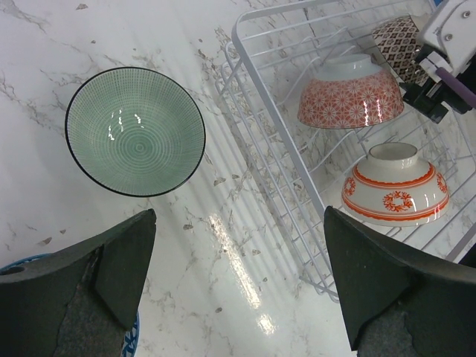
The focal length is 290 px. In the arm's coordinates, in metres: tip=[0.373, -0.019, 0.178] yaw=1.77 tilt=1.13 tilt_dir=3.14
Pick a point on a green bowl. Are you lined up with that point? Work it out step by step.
Green bowl: at (134, 126)
Where the gripper would land if lowered vertically: (176, 228)
Offset right in the picture ≈ -0.049 m
Offset up in the picture ≈ 0.098 m
Picture right, in the arm's axes = (cos(yaw), sin(yaw)) = (cos(1.77), sin(1.77)) = (-0.198, 0.980)
Picture up, in the arm's axes = (-sin(yaw), cos(yaw)) = (-0.980, -0.198)
Move = offset right × picture right + offset up × picture up = -0.049 × (-0.198, 0.980) + 0.098 × (-0.980, -0.198) = (-0.086, -0.067) m
Target = tip + move = (0.373, -0.019) + (-0.086, -0.067) = (0.287, -0.086) m
Distance to move = √((-0.086)² + (-0.067)²) = 0.109 m
Lined up (within 0.02 m)? 0.109 ≥ 0.02, so no
